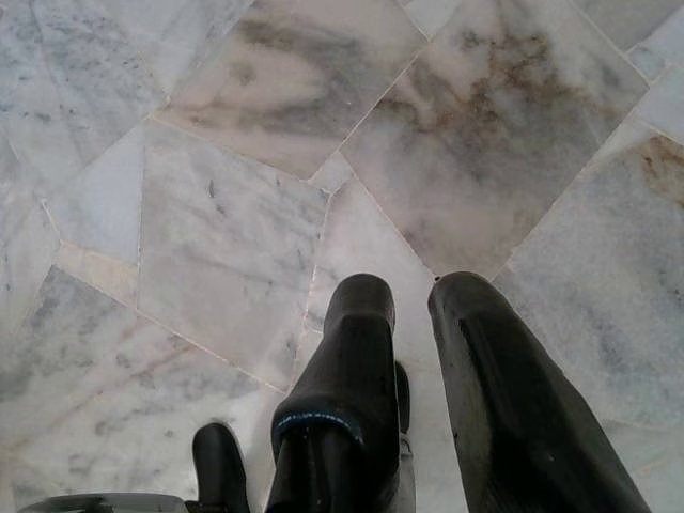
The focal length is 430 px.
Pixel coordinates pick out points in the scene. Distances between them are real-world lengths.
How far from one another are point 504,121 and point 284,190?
358mm

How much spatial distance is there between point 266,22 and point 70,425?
2.470 feet

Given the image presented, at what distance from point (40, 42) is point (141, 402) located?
0.734m

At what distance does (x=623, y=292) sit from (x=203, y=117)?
2.348 feet

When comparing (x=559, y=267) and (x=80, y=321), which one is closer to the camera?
(x=559, y=267)

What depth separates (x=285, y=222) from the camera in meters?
0.685

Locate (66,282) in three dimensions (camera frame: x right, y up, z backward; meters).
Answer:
(-0.475, -0.053, -0.745)

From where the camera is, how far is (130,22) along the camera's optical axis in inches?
32.01

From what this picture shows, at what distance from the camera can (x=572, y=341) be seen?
1.994 ft

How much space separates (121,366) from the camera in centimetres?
69.8

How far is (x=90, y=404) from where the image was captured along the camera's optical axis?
2.291ft

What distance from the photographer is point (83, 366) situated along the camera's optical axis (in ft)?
2.334

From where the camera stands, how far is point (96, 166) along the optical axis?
776 mm

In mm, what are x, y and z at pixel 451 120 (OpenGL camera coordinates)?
(172, 205, -666)

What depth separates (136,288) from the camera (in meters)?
0.716

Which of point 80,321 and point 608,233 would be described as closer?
point 608,233

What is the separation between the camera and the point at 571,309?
0.612m

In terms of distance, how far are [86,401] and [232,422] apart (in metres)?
0.257

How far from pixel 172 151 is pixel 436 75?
1.513ft

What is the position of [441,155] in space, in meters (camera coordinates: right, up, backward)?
(0.156, 0.149, -0.661)

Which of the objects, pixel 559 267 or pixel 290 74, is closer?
pixel 559 267
